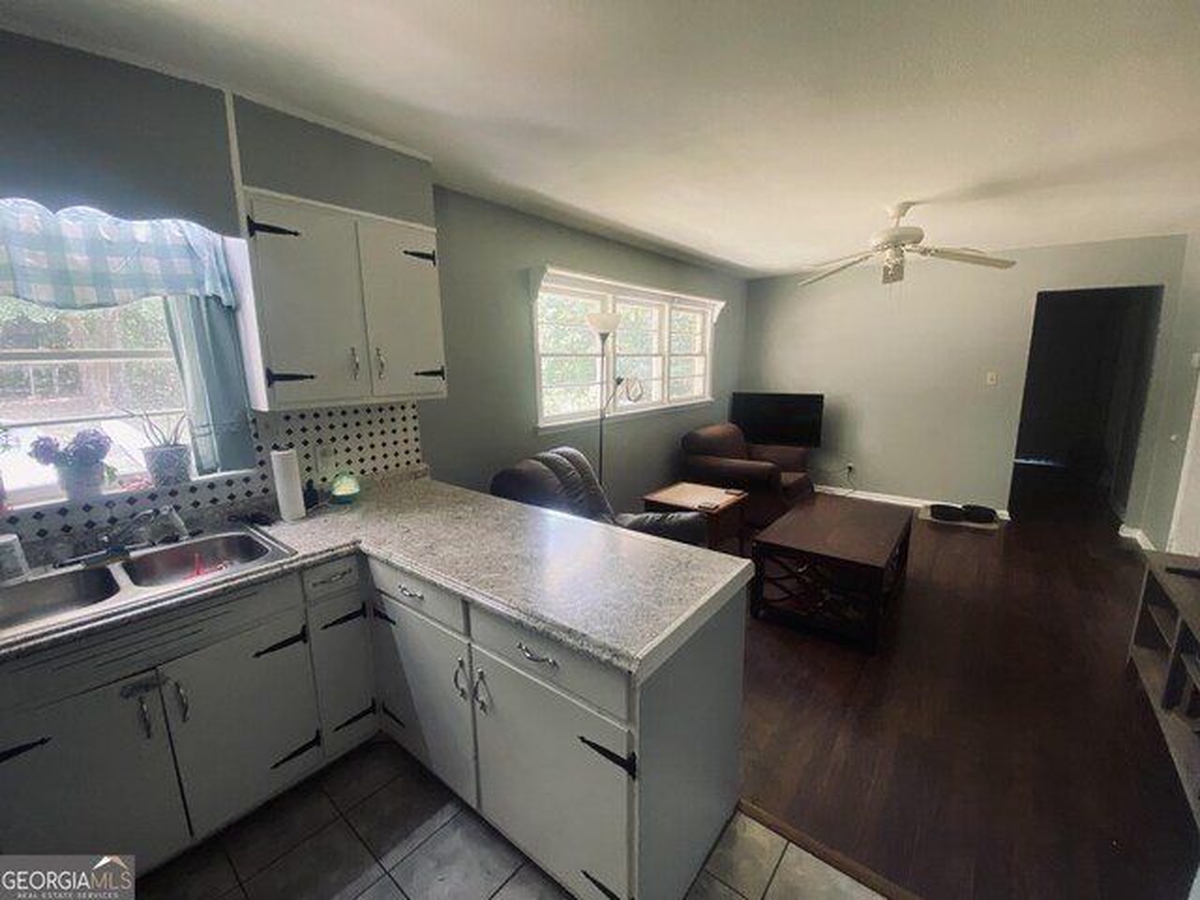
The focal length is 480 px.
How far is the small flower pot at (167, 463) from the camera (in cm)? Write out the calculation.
Edge pixels: (145, 465), (191, 465)
Real span ≈ 16.1 cm
Span in pixels = 191 - 145 = 46 px
Depth = focal length × real span / span in pixels = 480 × 16.1 / 46 = 168.0 cm
